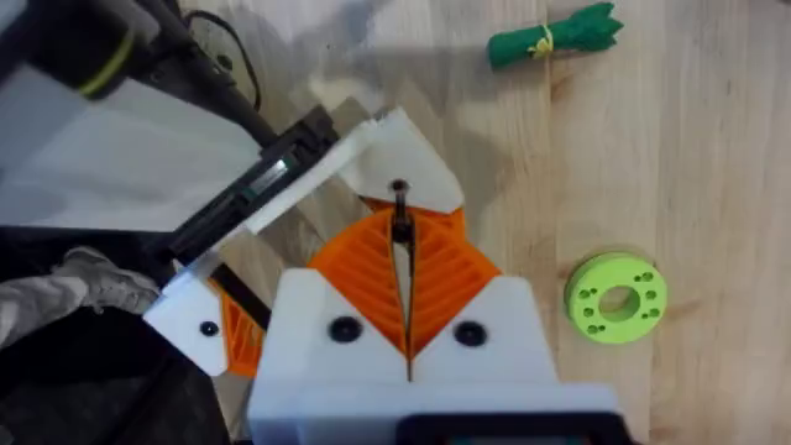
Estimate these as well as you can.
The lime-green disc has a width of ninety-one millimetres.
When the small black screw seen at <344, 329> and the lime-green disc are compared by distance to the camera, the closer is the small black screw.
